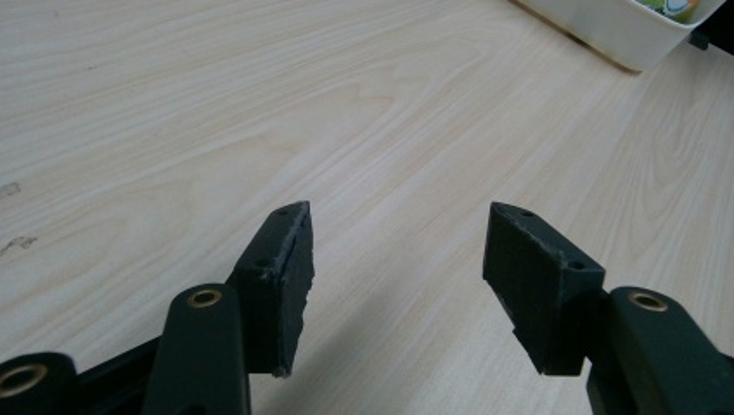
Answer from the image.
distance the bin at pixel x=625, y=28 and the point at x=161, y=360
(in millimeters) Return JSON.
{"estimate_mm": 422}

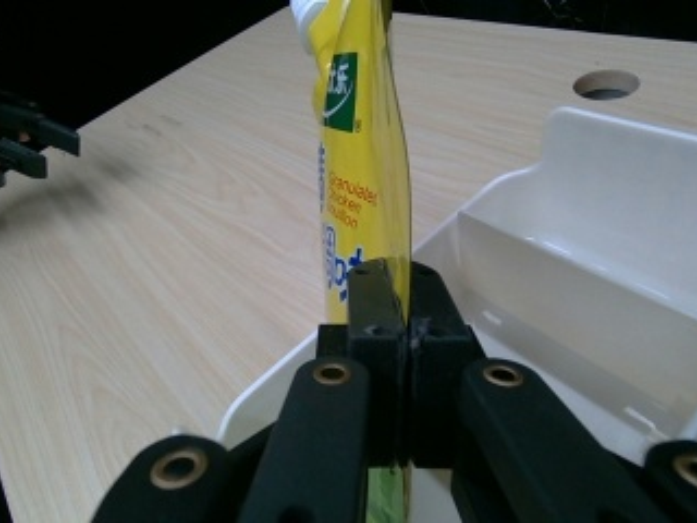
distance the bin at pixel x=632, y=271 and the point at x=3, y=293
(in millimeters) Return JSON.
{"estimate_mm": 491}

